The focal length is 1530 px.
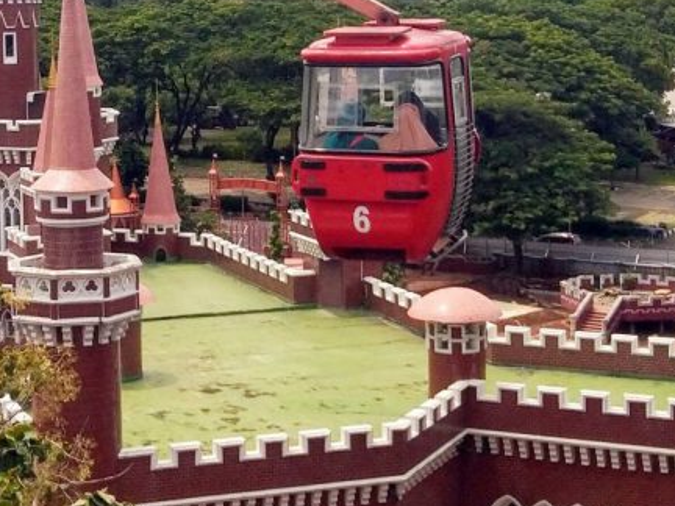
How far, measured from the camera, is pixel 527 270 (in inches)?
2162

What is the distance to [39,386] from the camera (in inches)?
569

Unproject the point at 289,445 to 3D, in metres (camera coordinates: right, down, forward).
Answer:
(-0.71, 2.81, 22.71)

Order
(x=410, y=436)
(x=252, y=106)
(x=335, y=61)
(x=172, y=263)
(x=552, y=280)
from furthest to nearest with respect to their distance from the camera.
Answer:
(x=252, y=106) → (x=552, y=280) → (x=172, y=263) → (x=410, y=436) → (x=335, y=61)

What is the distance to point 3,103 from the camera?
42.2 metres

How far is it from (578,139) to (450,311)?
31.5 metres

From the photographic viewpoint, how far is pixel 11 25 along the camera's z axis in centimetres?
4217

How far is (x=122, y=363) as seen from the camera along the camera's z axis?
27.0 metres

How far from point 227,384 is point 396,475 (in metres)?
4.47

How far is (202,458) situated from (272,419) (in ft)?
8.10

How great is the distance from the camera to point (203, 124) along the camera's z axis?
252 feet

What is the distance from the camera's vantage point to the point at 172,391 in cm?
2621

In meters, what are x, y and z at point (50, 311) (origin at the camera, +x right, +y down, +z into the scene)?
(-4.06, 0.83, 21.65)

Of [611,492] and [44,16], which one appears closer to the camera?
[611,492]

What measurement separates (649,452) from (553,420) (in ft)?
4.97

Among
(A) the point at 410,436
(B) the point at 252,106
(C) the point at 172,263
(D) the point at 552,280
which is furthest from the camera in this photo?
(B) the point at 252,106

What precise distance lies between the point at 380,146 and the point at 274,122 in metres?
48.6

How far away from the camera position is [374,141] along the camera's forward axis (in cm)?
1941

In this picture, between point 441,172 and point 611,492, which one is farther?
point 611,492

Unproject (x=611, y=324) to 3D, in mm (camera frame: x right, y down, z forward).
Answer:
(7766, 1988, 44470)

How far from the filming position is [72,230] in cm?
2196

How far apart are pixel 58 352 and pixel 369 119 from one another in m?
5.65
